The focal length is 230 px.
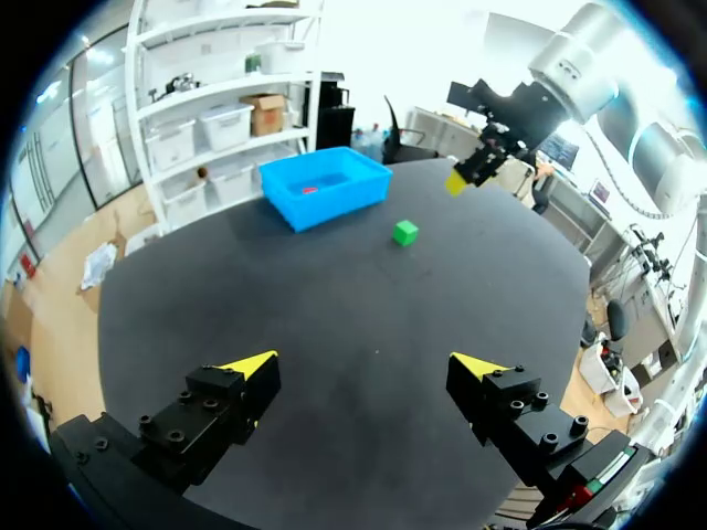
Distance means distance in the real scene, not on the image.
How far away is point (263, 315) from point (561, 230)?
2862mm

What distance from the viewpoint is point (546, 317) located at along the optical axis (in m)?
0.341

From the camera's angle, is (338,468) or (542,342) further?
(542,342)

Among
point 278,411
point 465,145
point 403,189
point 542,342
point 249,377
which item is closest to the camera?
point 249,377

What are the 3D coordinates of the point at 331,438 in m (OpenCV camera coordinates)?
(-0.033, 0.176, 0.195)

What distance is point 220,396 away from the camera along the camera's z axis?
6.5cm

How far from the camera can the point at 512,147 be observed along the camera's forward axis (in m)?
0.195

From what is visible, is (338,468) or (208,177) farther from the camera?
(208,177)

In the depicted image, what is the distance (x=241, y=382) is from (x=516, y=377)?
0.110 metres

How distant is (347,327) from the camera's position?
0.942ft

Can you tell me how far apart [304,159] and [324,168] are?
0.209 ft

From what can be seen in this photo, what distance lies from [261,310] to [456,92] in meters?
3.330

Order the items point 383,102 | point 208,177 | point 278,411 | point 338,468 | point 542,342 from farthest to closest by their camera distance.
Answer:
point 383,102 > point 208,177 > point 542,342 > point 278,411 > point 338,468

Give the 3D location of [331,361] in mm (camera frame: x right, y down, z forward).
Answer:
(-37, 106, 255)

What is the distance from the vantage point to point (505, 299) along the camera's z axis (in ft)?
1.169

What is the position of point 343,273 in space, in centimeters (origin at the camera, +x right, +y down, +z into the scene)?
(-3.0, 0.4, 34.4)

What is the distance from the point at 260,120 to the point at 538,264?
1.502 meters

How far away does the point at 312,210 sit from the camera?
0.381 metres

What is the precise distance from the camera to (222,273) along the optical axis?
311mm

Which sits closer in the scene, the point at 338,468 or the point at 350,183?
the point at 338,468

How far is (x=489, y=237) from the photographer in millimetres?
477

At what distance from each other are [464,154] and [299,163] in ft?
9.465

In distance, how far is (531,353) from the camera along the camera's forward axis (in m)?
0.286
